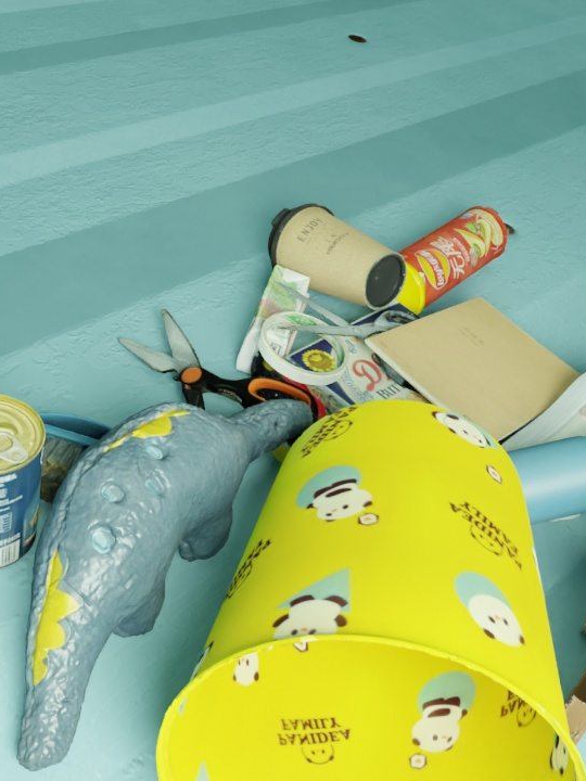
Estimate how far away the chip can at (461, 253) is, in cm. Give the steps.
Opposite edges: (395, 300), (504, 222)
Physical span across the view ≈ 15.2 cm
Span in the image = √((504 - 395)² + (300 - 222)²) = 134 px
Focal length ≈ 1000 px
Depth = focal length · physical span / span in the image = 1000 · 15.2 / 134 = 113.4 cm
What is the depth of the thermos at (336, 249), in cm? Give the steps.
Opposite edges: (273, 220), (396, 297)
Physical span across the view ≈ 15.1 cm
Span in the image = √((396 - 273)² + (297 - 220)²) = 145 px
Depth = focal length · physical span / span in the image = 1000 · 15.1 / 145 = 104.1 cm
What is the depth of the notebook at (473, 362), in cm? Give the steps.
Opposite edges: (367, 339), (579, 373)
Physical span across the view ≈ 20.6 cm
Span in the image = √((579 - 367)² + (373 - 339)²) = 215 px
Depth = focal length · physical span / span in the image = 1000 · 20.6 / 215 = 95.8 cm
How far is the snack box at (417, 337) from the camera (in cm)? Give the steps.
Opposite edges: (289, 343), (545, 351)
Physical span across the view ≈ 24.4 cm
Span in the image = √((545 - 289)² + (351 - 343)²) = 256 px
Depth = focal length · physical span / span in the image = 1000 · 24.4 / 256 = 95.3 cm
